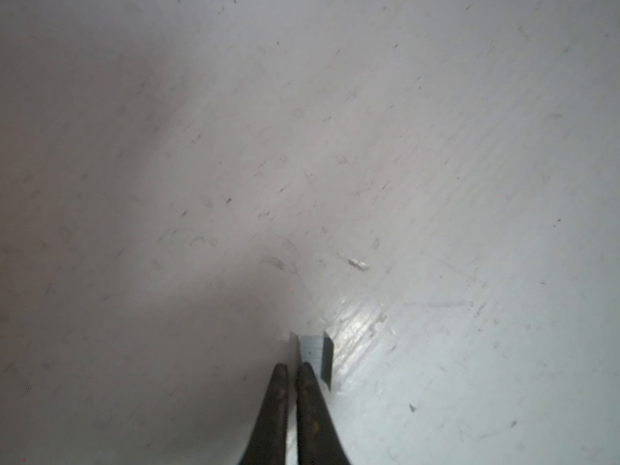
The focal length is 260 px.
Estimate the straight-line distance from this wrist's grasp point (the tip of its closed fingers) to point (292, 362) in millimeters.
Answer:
5

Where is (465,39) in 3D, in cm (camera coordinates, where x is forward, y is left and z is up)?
(10.6, -6.1, 7.1)

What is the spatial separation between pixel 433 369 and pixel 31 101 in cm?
16.9

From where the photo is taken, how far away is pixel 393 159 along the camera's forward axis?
102 millimetres

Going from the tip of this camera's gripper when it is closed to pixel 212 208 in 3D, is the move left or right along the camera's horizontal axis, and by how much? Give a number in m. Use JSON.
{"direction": "left", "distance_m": 0.027}

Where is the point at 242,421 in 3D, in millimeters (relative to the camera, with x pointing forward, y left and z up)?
(96, 25, -65)

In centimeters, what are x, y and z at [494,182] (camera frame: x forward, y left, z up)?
(11.0, -7.4, 1.9)

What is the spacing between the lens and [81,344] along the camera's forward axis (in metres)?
0.084

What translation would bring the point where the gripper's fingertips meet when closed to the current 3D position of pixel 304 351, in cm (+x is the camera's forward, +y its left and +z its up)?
(0.4, -0.5, 0.7)

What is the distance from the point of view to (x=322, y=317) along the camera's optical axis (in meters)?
0.100

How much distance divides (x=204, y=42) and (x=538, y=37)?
0.133m

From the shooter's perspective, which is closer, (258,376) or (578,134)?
(258,376)

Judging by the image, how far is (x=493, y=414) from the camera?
0.115 metres

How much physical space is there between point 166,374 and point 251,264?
47 mm

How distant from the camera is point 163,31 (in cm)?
8.5

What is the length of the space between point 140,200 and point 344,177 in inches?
2.85

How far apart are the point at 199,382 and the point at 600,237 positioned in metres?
0.174

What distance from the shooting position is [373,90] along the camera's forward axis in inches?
3.90

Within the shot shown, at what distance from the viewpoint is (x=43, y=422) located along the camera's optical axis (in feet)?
0.272

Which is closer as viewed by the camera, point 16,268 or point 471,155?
point 16,268

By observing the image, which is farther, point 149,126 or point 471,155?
point 471,155

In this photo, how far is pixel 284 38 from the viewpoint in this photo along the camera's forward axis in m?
0.092

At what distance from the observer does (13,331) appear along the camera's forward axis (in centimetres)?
8.0

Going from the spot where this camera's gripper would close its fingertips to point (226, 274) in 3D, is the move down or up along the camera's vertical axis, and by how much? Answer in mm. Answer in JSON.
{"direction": "up", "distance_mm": 35}

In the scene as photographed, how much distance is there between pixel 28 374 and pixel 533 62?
0.708ft
